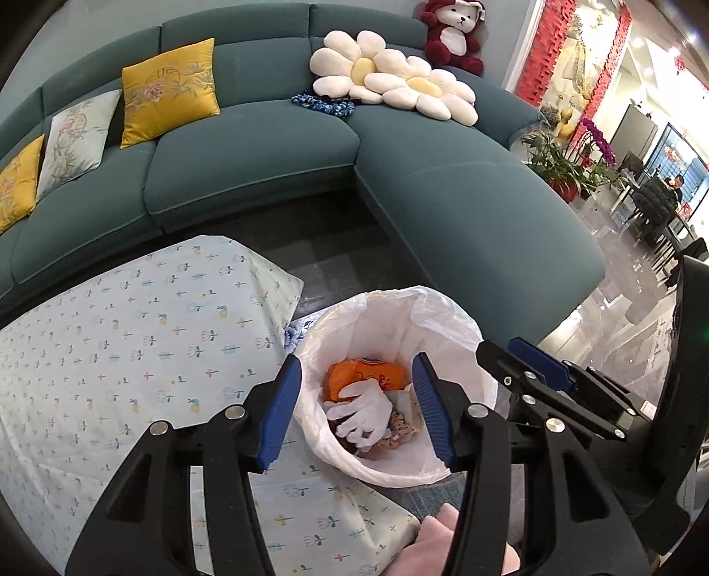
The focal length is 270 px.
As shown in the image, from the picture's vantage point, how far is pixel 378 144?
2.526ft

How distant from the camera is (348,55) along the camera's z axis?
0.912 meters

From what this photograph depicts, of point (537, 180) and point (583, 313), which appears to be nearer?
point (537, 180)

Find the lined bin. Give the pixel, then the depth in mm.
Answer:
[461,328], 340 mm

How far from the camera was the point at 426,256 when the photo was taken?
2.019 feet

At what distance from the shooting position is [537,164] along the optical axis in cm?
124.6

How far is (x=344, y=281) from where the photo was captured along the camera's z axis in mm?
943

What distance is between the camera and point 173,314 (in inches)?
12.87

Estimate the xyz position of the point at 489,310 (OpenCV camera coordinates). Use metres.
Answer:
(0.272, 0.046, 0.506)

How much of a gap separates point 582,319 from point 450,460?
5.059ft

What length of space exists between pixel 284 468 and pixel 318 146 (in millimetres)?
818

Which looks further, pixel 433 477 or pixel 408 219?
pixel 408 219

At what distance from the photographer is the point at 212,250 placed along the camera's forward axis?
0.399 meters

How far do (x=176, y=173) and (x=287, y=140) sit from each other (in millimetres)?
351

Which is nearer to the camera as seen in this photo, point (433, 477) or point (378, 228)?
point (433, 477)

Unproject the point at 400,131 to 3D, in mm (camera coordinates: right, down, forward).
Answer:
(153, -531, 809)

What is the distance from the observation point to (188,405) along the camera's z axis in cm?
26.5

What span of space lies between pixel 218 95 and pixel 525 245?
122.6 centimetres
